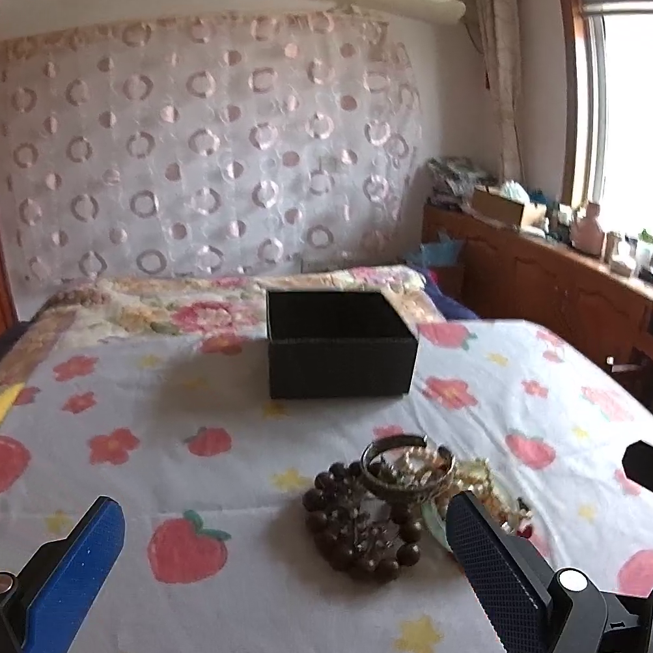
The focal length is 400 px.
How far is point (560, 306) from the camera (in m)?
1.30
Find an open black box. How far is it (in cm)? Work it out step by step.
Position in the image: (339, 344)
Edges: (267, 344), (417, 344)
Span in pixels = 417 - 267 = 150 px
Real span ≈ 12.5 cm
Distance from the camera = focal length · real span / span in pixels = 400 · 12.5 / 150 = 33.3 cm
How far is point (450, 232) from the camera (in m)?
1.94
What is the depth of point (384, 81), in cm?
166.9
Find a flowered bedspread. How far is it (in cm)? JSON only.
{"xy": [222, 626], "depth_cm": 17.7}
